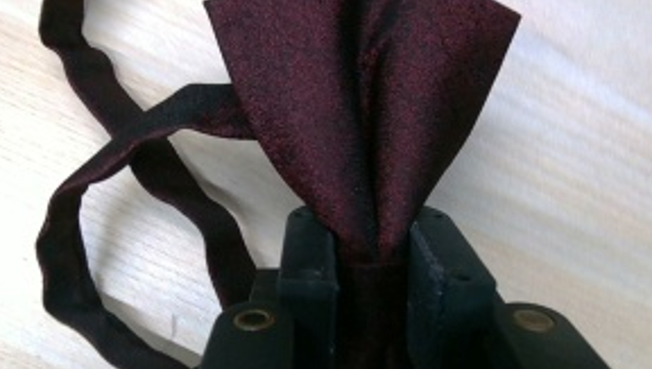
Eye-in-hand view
If I drew a straight line from the thin black neck strap at [132, 141] to pixel [621, 202], how long would it be, in cm? Round it. Answer: ~12 centimetres
Is the thin black neck strap at [132, 141] more than 4 centimetres from where the picture was taken? Answer: Yes
Range to pixel [621, 202], in cm? Round it. Answer: ~13 centimetres
